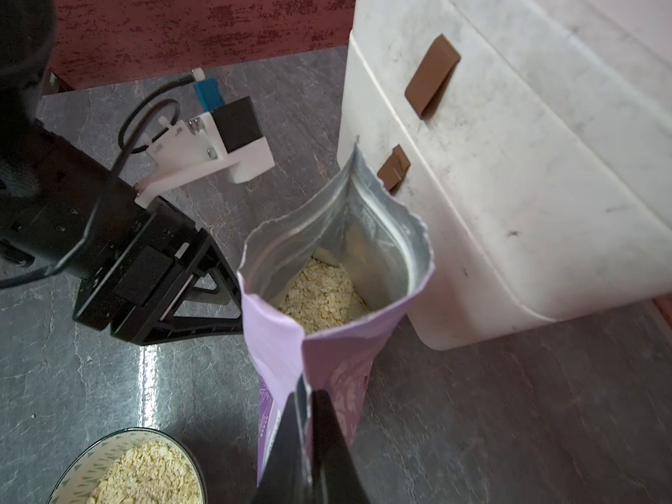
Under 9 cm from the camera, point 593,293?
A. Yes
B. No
B

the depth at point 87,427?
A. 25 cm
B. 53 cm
A

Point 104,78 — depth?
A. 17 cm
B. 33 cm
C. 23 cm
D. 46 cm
D

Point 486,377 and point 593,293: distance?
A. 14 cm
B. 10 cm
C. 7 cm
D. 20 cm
D

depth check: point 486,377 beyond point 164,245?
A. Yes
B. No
A

